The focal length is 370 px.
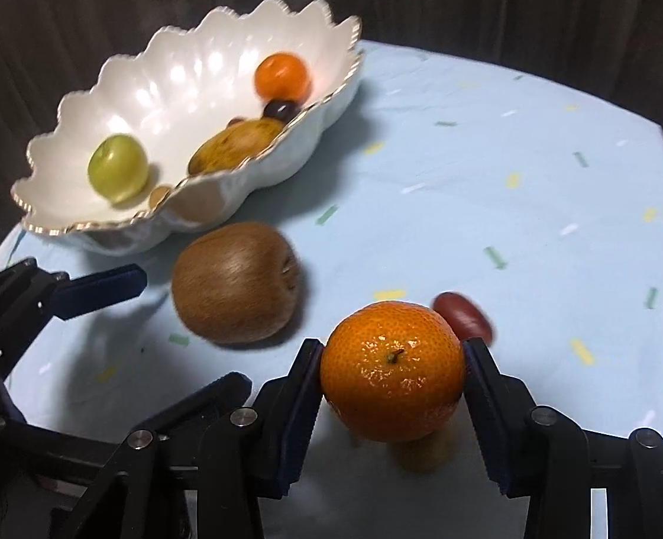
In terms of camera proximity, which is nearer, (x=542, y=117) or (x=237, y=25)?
(x=542, y=117)

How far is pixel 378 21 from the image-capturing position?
0.457 meters

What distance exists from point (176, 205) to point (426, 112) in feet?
0.646

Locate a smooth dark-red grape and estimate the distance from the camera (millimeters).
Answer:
(464,315), 150 millimeters

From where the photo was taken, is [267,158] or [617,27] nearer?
[267,158]

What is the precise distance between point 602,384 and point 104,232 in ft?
0.803

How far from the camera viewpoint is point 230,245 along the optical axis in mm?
151

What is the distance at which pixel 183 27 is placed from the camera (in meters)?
0.419

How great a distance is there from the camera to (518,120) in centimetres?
23.5

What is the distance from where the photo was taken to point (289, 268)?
0.162 m

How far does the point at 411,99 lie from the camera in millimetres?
267

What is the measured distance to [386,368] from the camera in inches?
3.85

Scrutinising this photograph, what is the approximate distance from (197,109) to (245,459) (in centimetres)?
32.5

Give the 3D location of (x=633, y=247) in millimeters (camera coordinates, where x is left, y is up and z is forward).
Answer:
(-174, 11, 159)

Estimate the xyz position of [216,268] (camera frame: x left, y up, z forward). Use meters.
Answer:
(0.048, 0.000, 0.148)

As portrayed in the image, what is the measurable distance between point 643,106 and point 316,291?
0.376 metres

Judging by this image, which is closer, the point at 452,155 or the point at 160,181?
the point at 452,155

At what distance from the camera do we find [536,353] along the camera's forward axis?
14.6cm
